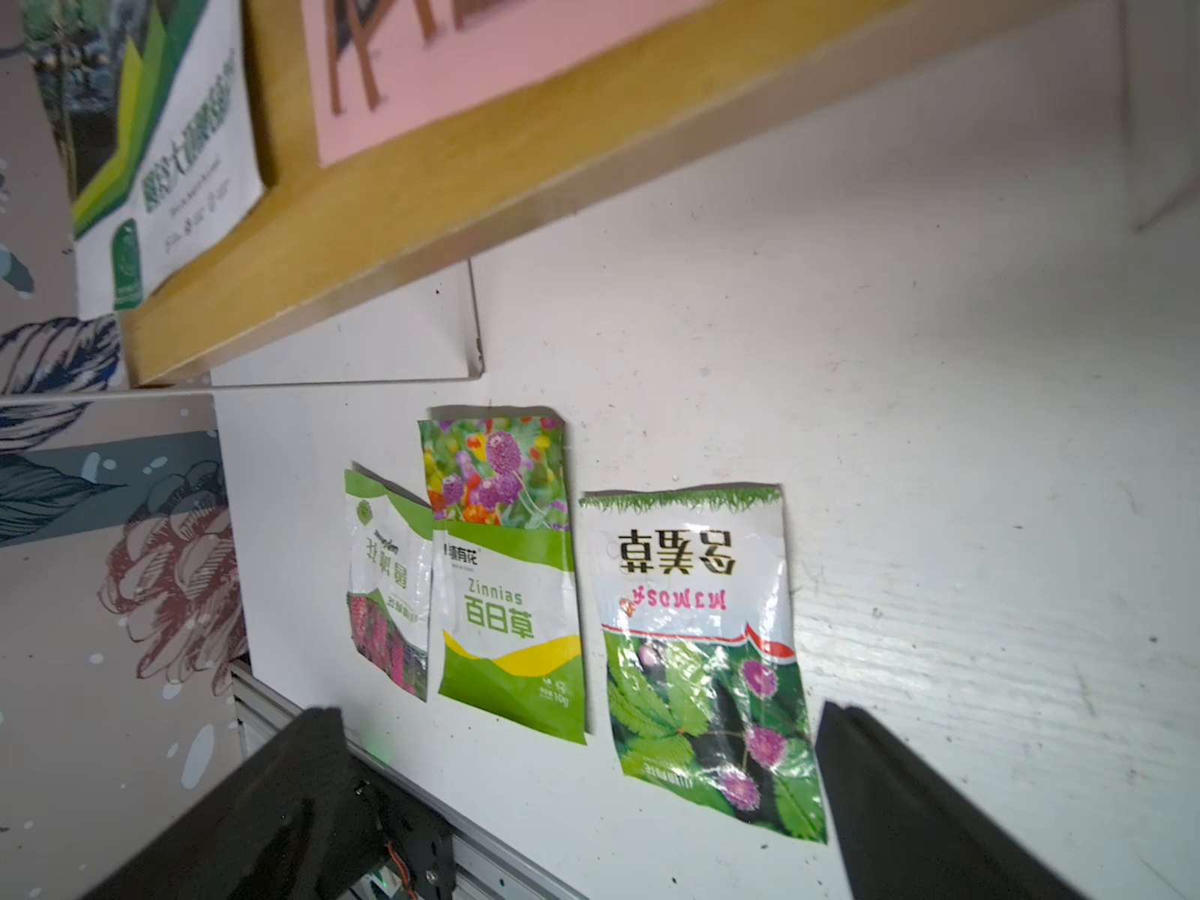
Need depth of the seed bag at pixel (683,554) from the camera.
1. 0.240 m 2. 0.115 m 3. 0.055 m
1

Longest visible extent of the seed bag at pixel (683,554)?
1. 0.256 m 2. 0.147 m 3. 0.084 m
2

